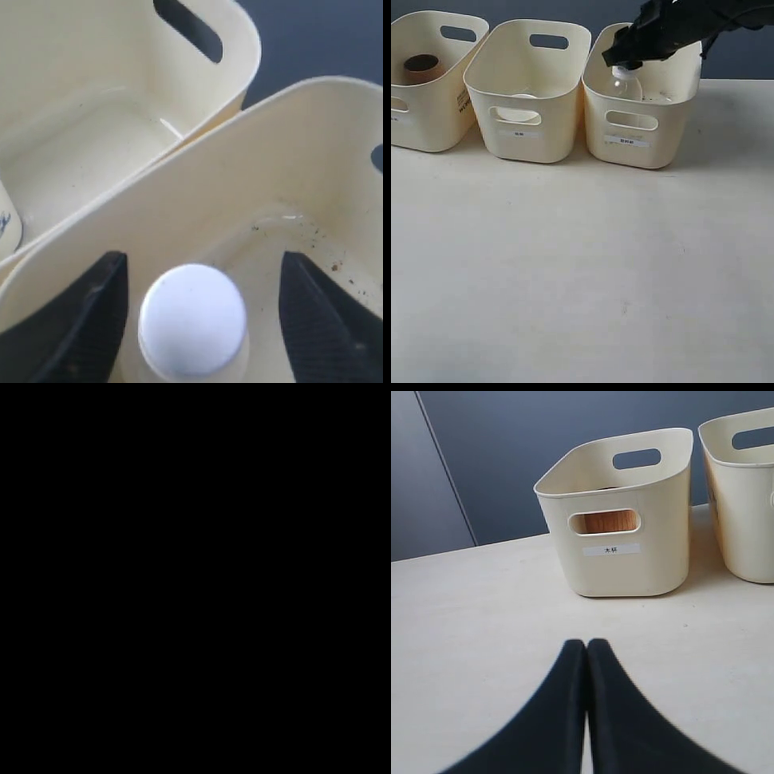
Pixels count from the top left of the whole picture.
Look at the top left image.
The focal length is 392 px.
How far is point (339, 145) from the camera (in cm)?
26.6
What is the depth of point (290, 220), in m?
0.335
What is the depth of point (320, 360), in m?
0.086
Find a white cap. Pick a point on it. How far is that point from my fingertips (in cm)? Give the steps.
Where the fingertips would meet: at (206, 278), depth ≈ 12.0 cm
White cap: at (191, 319), depth ≈ 14.4 cm
Ahead = object depth - fingertip depth = 14.4 - 12.0 = 2.4 cm
Right of the fingertips ≈ -0.6 cm
Down from the fingertips ≈ 2.1 cm
Straight-line distance = √(ahead² + right² + down²) = √(2.4² + (-0.6)² + 2.1²) = 3.2 cm
